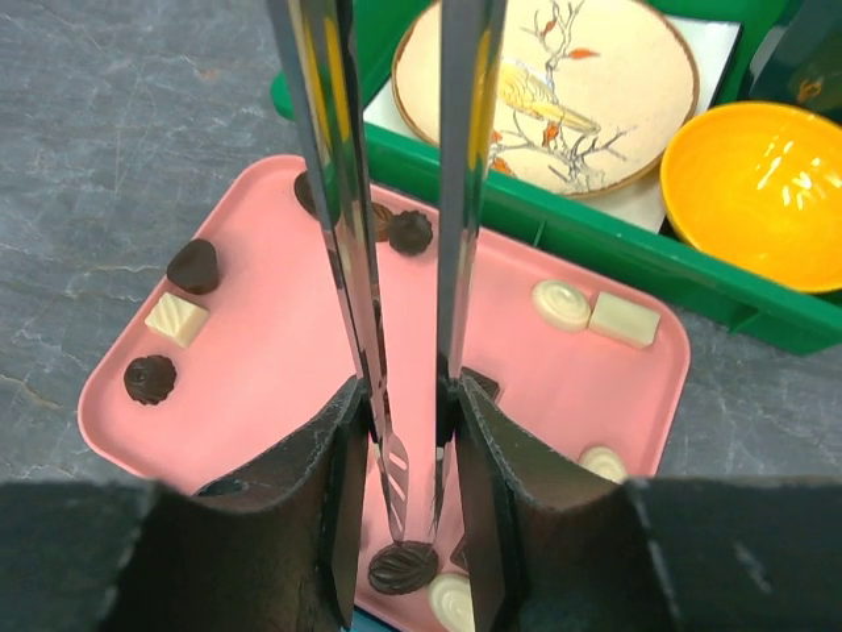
- Suppose the cream-white round chocolate at pixel (562, 306) and the white square chocolate at pixel (176, 319) switched positions. On which side of the cream-white round chocolate at pixel (562, 306) would the white square chocolate at pixel (176, 319) then be, right or left?
- Right
- After a horizontal flip of this frame, like a selfie preview, where would the white square chocolate at pixel (176, 319) appear: right or left?
- Right
- Along the camera's left-right direction, which way would the cream-white round chocolate at pixel (562, 306) have to move to get closer to the dark chocolate at pixel (150, 375): right or left?
- Left
